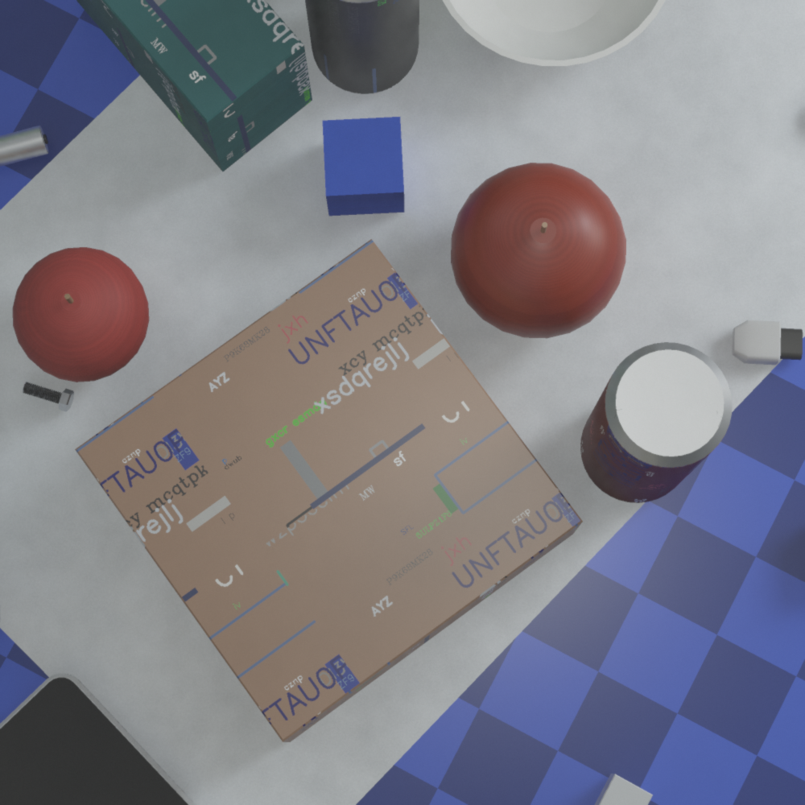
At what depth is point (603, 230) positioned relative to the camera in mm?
930

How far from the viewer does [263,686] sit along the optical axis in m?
0.906

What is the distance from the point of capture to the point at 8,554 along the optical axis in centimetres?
97.4

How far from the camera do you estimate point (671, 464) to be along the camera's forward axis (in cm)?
84.7

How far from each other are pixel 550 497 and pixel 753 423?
125 millimetres

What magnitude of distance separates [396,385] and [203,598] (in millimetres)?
130

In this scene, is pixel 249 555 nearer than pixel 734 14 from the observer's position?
Yes

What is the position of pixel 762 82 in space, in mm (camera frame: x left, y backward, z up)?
(-178, -1011, 158)

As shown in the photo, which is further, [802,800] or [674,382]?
[802,800]

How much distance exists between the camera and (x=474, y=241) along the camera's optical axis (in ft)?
3.058

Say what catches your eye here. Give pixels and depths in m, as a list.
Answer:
- box (329, 490): 0.920 m
- block (363, 166): 0.966 m

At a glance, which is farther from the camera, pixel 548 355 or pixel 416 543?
pixel 548 355

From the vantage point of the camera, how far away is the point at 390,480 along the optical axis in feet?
3.021

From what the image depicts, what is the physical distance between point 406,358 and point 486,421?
47mm

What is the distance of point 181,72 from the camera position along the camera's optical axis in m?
0.927

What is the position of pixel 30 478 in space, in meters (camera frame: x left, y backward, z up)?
(0.178, -0.980, -0.036)

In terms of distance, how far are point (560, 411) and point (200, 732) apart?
0.752 ft

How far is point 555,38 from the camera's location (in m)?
1.008
